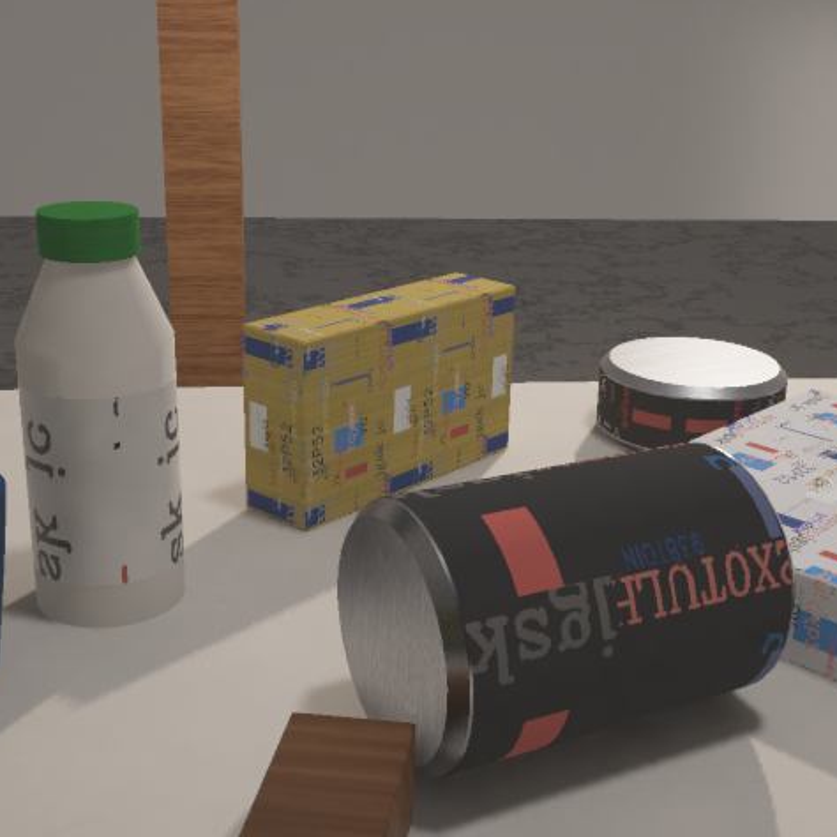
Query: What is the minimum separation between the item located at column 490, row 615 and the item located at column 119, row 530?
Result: Approx. 0.08 meters
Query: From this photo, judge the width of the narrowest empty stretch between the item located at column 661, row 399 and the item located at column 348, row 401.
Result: Approx. 0.05 meters
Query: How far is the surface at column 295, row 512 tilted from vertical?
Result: Approx. 0 deg
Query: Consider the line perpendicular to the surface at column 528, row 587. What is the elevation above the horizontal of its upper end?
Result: Approx. 41 deg
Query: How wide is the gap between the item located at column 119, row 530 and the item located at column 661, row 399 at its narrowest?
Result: Approx. 0.22 meters
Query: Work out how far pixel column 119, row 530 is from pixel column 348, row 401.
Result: Approx. 0.11 meters
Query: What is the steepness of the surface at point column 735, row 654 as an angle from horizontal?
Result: Approx. 79 deg
